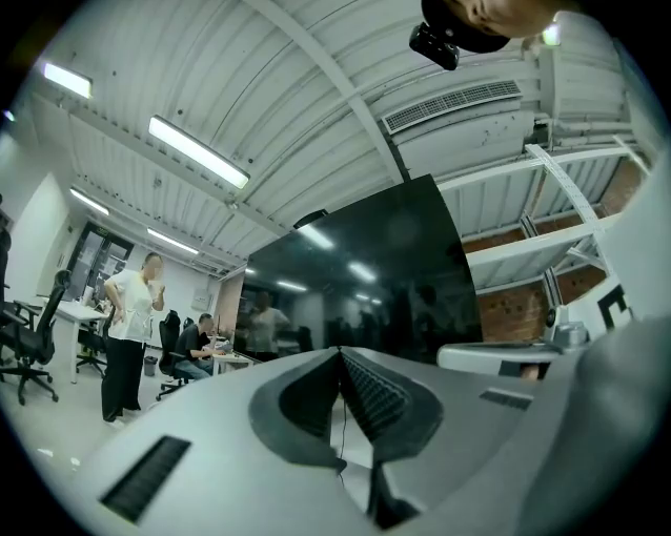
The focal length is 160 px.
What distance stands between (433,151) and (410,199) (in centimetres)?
111.0

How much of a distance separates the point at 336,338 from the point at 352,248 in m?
0.317

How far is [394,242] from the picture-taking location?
482mm

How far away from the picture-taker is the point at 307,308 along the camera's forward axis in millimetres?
597

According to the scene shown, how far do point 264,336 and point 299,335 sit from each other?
24.6 centimetres

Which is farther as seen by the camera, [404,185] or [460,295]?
[404,185]

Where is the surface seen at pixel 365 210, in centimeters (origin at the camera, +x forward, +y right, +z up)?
(60.0, 11.8, 22.7)

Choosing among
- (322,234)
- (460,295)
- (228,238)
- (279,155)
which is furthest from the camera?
(228,238)

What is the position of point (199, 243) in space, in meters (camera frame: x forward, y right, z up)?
(3.007, -3.154, 0.579)

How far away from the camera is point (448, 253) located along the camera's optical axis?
1.236 ft

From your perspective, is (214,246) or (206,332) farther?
(214,246)

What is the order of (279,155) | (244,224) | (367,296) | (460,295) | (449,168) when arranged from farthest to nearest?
(244,224), (279,155), (449,168), (367,296), (460,295)

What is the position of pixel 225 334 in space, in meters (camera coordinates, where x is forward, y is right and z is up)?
(3.040, -2.501, -1.519)

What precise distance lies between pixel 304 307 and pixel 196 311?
16.320ft

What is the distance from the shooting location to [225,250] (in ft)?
11.448

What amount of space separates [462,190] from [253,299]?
1.312m

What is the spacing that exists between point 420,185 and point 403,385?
2.037 ft

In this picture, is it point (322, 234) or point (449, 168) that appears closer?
point (322, 234)

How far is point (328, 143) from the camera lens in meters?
1.382

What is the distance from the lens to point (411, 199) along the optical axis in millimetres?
498

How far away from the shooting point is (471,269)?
545 millimetres

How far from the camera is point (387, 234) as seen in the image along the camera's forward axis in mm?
506

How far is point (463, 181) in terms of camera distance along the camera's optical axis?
613mm
